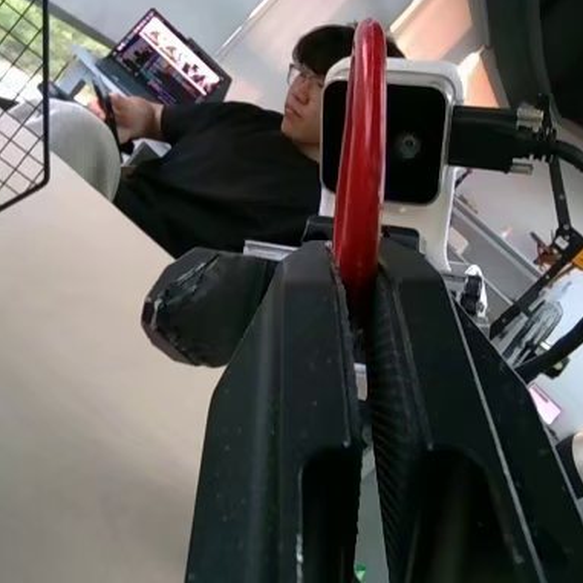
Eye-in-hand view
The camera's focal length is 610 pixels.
**length the handle please
No need to be exact.**
45 mm

